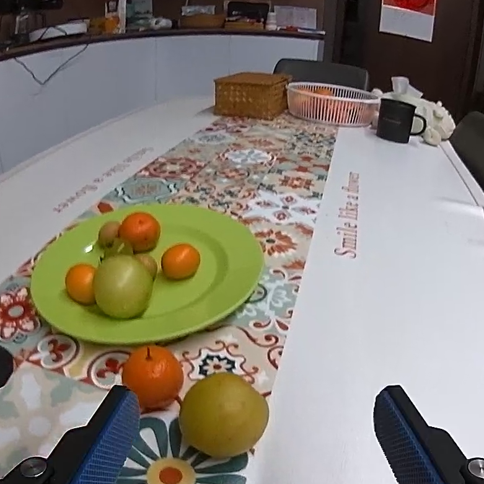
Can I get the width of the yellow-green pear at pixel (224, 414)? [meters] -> I'd say 0.049 m.
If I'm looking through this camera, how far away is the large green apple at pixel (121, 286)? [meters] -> 0.276 m.
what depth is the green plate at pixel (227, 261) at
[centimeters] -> The camera is 35.9 cm from the green plate at pixel (227, 261).
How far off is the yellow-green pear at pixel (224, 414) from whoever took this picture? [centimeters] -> The depth is 19.4 cm.
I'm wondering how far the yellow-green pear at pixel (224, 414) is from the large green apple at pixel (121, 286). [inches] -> 5.3 in
